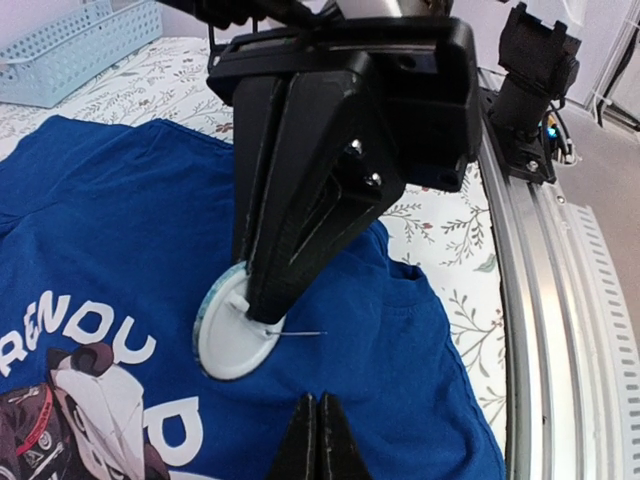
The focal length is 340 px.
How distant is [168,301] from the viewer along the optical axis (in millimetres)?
189

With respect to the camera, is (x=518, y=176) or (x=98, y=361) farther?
(x=518, y=176)

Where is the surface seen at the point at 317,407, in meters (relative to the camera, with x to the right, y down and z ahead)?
(0.000, 0.046, 0.084)

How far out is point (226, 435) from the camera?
0.144 m

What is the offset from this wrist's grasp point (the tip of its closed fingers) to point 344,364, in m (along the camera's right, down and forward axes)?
(0.014, 0.014, 0.071)

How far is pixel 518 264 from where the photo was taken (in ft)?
0.774

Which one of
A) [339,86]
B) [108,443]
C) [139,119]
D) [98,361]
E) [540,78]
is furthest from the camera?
[139,119]

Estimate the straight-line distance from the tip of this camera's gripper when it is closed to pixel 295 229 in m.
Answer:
0.055

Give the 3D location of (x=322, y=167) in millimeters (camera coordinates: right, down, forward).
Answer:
(2, -19, 96)

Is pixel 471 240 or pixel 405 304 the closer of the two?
pixel 405 304

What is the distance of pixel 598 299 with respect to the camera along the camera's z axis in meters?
0.217

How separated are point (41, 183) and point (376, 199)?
0.312 m

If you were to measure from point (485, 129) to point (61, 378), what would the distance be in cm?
46.0

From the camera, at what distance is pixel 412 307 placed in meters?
0.194

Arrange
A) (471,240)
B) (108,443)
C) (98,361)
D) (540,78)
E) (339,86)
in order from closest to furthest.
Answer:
1. (339,86)
2. (108,443)
3. (98,361)
4. (471,240)
5. (540,78)

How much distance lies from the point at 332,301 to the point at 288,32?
5.31 inches

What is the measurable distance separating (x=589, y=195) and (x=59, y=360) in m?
0.508

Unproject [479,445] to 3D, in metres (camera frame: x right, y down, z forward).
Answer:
(0.084, 0.108, 0.139)

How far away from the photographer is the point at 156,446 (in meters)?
0.137

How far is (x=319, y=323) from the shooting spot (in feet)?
0.580

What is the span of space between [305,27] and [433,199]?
20.4cm

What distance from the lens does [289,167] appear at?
9.7 centimetres

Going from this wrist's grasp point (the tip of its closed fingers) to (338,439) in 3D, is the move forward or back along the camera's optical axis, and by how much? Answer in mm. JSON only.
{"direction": "back", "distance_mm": 25}

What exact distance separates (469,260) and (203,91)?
1.105 ft

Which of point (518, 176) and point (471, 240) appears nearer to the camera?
point (471, 240)

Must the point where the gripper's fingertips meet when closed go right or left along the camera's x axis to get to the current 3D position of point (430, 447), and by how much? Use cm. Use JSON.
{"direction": "right", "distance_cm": 5.7}

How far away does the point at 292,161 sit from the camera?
9.6 centimetres
